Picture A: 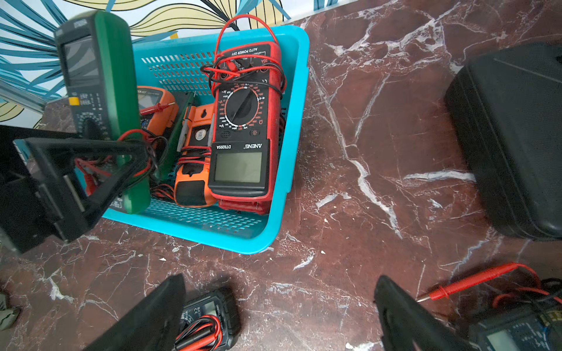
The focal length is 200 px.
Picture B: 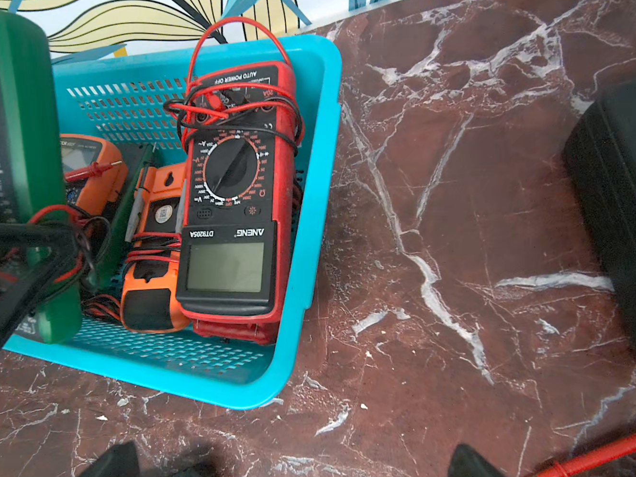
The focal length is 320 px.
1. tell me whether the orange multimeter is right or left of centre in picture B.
left
